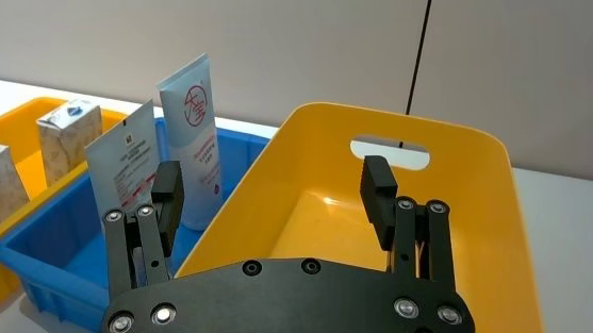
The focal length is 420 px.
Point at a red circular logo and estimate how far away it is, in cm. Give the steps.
Pixel: (195, 104)
Endpoints: (195, 85), (195, 126)
Apparent size = 126 − 85 = 41 px
Physical size ≈ 3.7 cm
Depth = focal length × physical size ÷ apparent size = 420 × 3.7 ÷ 41 = 37.9 cm
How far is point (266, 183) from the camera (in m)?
0.38
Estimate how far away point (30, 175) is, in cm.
52.5
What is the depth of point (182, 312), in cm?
11.0
